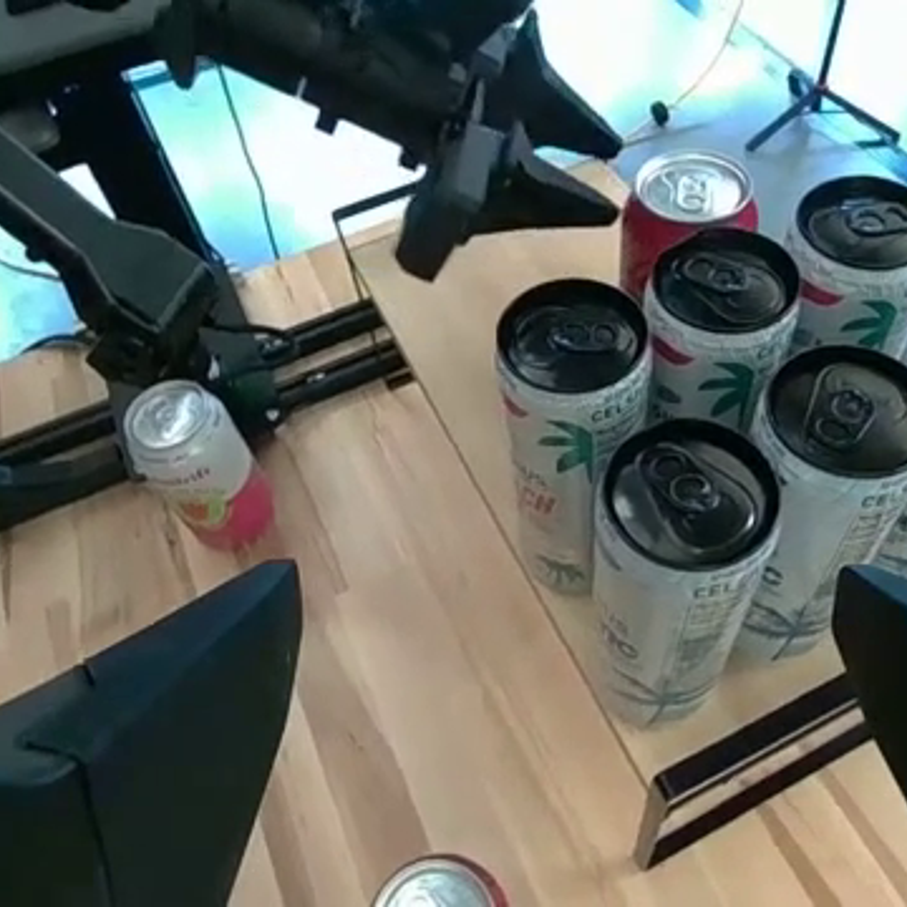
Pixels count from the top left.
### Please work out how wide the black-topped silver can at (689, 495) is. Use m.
0.051 metres.

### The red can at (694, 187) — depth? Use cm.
38.5 centimetres.

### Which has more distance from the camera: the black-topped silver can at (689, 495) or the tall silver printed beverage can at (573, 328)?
The tall silver printed beverage can.

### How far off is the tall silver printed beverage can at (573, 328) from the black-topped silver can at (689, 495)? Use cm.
8.0 centimetres.

